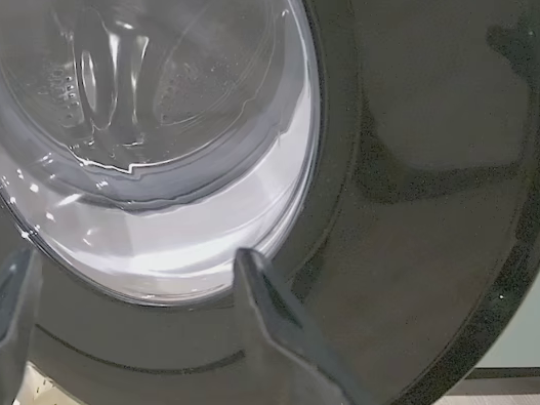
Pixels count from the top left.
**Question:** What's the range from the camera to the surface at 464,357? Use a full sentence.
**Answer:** The camera's distance to the surface at 464,357 comes out to 215 mm.

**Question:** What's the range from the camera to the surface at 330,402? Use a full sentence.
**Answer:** The camera's distance to the surface at 330,402 comes out to 66 mm.

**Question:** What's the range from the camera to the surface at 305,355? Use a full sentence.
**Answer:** The camera's distance to the surface at 305,355 comes out to 72 mm.

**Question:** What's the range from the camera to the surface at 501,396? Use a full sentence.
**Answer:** The camera's distance to the surface at 501,396 comes out to 837 mm.

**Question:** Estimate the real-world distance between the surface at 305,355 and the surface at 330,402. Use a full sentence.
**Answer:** The straight-line distance between the surface at 305,355 and the surface at 330,402 is 8 mm.

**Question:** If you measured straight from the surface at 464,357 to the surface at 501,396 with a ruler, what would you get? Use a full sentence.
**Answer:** The distance separating the surface at 464,357 and the surface at 501,396 is roughly 709 mm.

